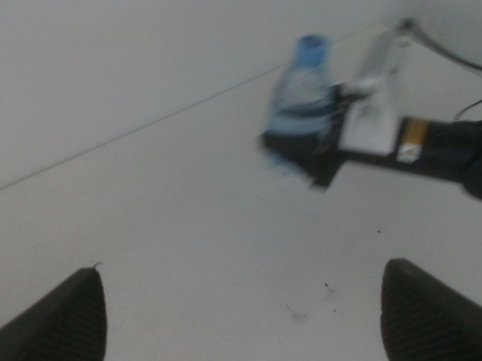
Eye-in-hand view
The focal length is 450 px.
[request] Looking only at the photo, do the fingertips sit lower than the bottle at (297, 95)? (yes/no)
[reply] yes
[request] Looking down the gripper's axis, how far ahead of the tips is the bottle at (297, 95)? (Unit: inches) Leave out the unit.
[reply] 12.7
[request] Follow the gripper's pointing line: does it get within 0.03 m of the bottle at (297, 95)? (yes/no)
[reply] no
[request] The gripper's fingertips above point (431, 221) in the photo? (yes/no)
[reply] no
